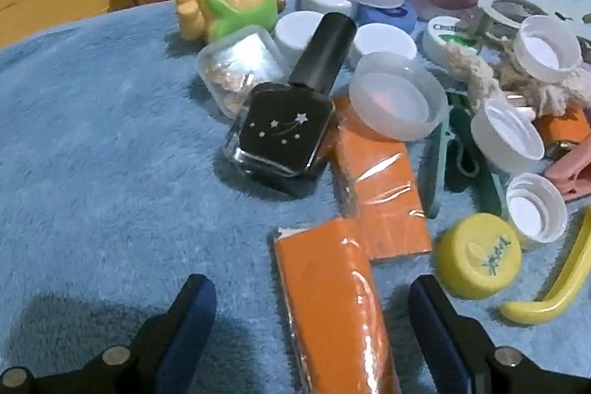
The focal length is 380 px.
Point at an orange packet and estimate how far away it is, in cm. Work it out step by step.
Pixel: (332, 301)
Edges: (293, 346), (384, 324)
Span in the image = sqrt((384 - 293)^2 + (346 - 324)^2) = 94 px
True span: about 2.8 cm
Depth = focal length * true span / span in the image = 380 * 2.8 / 94 = 11.3 cm
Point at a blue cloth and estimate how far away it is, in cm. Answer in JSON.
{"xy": [47, 200], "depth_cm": 13.2}
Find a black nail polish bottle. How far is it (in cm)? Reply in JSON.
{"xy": [277, 139], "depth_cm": 12.7}
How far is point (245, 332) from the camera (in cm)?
11.5
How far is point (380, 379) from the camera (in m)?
0.10
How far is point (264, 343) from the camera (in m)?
0.11
